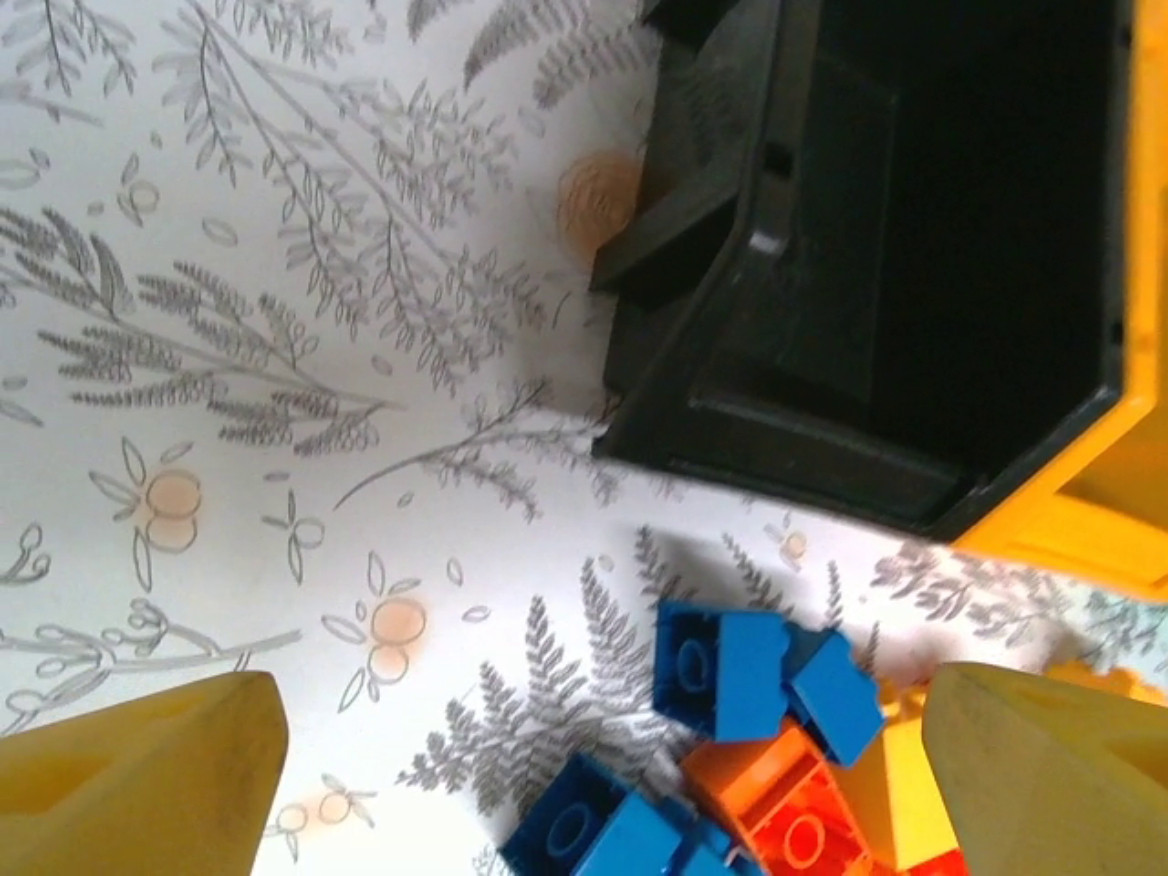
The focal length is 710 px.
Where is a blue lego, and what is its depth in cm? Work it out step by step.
Location: (719, 657)
Edge pixels: (717, 741), (725, 610)
Size in pixels = sqrt((725 - 717)^2 + (741 - 610)^2) = 131 px
True size: about 3.1 cm
Depth = focal length * true size / size in pixels = 710 * 3.1 / 131 = 16.8 cm
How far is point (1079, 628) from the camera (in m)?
0.287
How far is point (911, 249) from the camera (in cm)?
24.3
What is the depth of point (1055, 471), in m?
0.194
